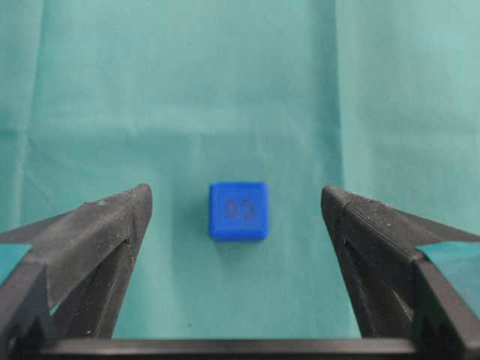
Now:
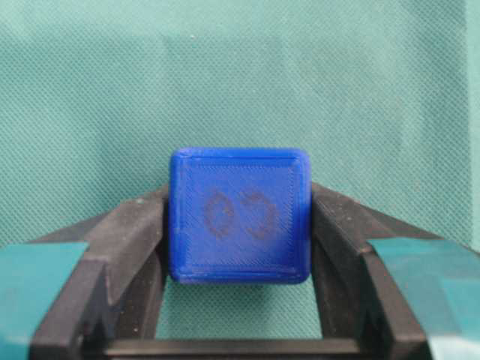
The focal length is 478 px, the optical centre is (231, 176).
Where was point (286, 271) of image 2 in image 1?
[256, 232]
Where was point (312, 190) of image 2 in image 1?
moved
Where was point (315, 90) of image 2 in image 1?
[271, 158]
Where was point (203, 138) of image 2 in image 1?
[219, 180]
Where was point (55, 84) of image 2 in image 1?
[149, 156]
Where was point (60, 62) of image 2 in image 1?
[151, 146]
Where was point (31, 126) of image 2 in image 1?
[138, 175]
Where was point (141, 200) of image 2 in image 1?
moved
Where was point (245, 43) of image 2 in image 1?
[238, 136]
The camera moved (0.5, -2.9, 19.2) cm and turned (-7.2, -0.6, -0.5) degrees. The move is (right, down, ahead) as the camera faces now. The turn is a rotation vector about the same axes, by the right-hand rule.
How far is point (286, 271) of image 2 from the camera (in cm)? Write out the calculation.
Match in image 1: (256, 232)
Lens distortion: small
Corrected for the turn = (256, 232) rotated by (7.2, 0.6, 0.5) degrees = (261, 172)
Shift in y = 172 - 271 = -99 px
Pixels from centre = 172 - 176 = -4 px
Depth = (focal length × move down - pixels from centre × move ahead) / shift = (478 × (-2.9) - (-4) × 19.2) / (-99) = (-1386.2 - (-76.8)) / (-99) = -1309.4 / (-99) = 13.2 cm
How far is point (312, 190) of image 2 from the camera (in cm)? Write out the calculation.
Match in image 1: it moved, so can't triangulate
Depth by eye ≈ 14.1 cm
